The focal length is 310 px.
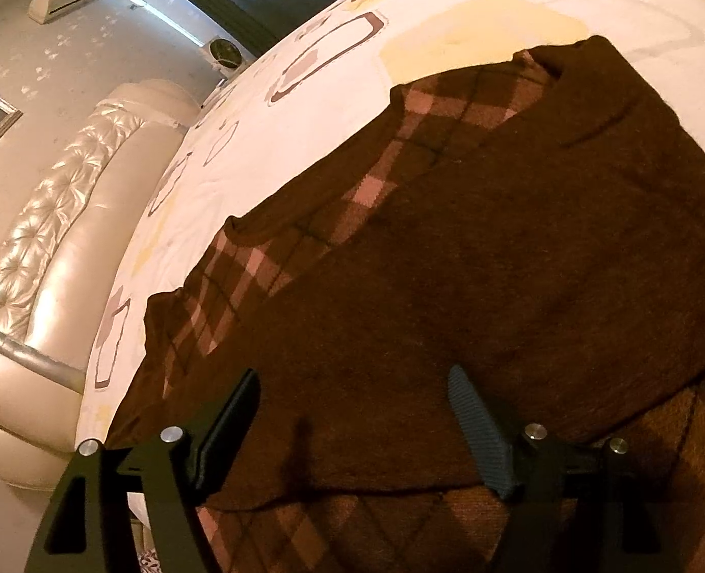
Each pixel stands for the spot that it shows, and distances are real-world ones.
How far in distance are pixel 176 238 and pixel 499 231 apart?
0.501 m

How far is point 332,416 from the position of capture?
0.412 ft

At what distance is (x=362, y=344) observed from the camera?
132 millimetres

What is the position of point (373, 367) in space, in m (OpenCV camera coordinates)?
(0.009, 0.032, 0.124)

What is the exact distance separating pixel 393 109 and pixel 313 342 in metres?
0.161

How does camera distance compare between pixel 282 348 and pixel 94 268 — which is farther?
pixel 94 268

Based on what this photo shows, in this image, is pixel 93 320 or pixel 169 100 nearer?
pixel 93 320

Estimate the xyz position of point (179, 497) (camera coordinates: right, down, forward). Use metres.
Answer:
(-0.036, 0.044, 0.047)

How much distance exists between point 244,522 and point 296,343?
105mm

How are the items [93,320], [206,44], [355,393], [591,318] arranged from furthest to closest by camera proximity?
[206,44] → [93,320] → [355,393] → [591,318]

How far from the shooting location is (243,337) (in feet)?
0.611

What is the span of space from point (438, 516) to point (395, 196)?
0.145 metres

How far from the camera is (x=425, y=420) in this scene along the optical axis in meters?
0.100

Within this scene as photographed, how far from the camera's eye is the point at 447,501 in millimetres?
82

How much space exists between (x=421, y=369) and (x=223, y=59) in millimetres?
2755

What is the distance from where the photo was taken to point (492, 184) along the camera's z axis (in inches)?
4.87

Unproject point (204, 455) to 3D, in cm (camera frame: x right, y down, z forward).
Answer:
(-3.7, 4.2, 6.4)

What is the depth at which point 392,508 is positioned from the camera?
9.1 cm

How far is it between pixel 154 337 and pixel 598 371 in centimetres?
34.2

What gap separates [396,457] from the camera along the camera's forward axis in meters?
0.100

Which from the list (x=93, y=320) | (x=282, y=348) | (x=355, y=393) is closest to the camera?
(x=355, y=393)

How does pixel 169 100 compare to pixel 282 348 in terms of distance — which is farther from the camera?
pixel 169 100

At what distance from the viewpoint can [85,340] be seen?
72.6 centimetres
